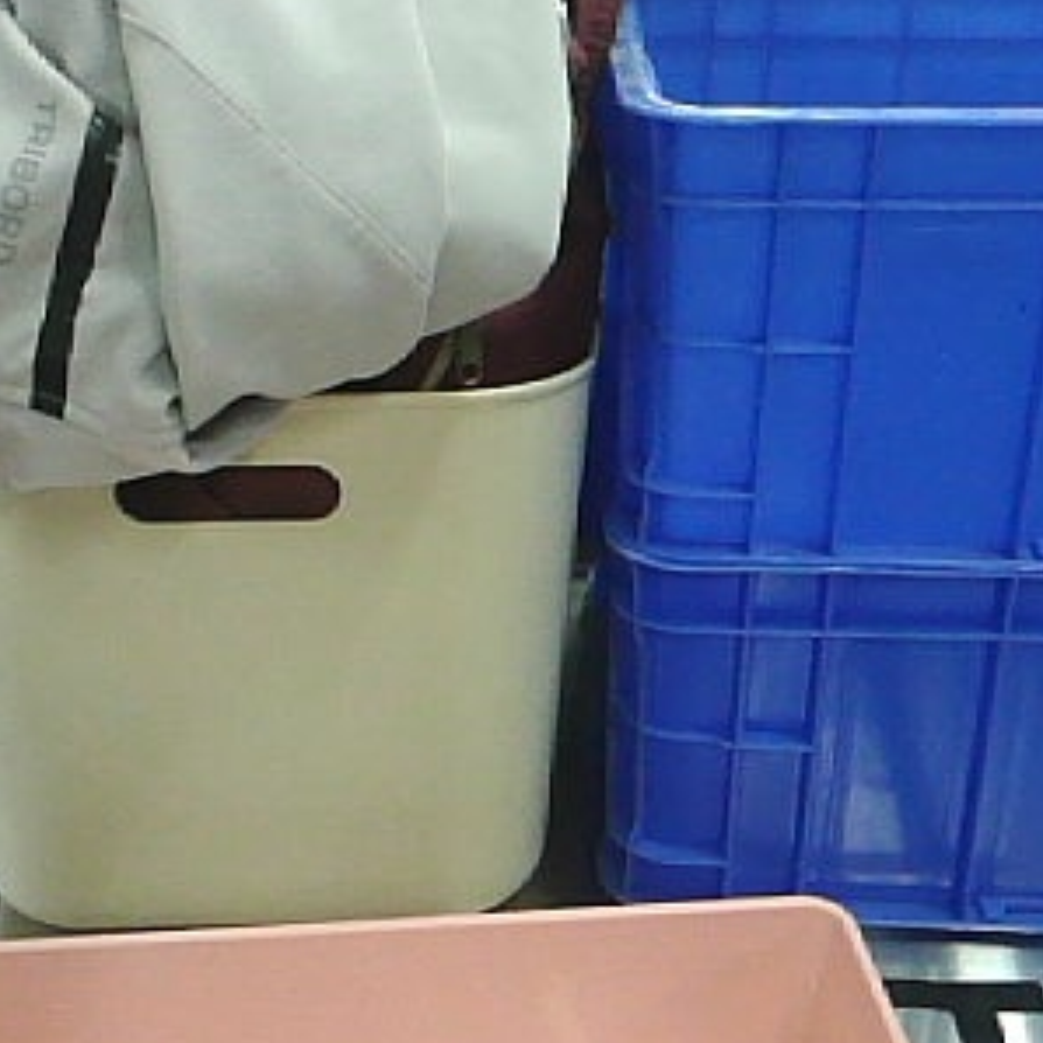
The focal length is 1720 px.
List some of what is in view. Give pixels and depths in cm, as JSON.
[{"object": "cream plastic basket", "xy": [313, 666], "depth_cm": 62.7}, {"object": "grey jacket", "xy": [190, 106], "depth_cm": 45.9}]
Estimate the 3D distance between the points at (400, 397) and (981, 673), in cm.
24.0
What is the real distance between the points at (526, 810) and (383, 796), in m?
0.059
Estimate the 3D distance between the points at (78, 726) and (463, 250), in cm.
24.1
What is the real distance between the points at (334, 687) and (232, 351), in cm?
18.0
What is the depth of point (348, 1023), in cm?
54.3
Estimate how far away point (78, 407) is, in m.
0.480
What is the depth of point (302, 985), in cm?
53.6
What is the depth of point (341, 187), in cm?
47.9
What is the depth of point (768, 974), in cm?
54.9
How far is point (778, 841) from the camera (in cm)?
67.6
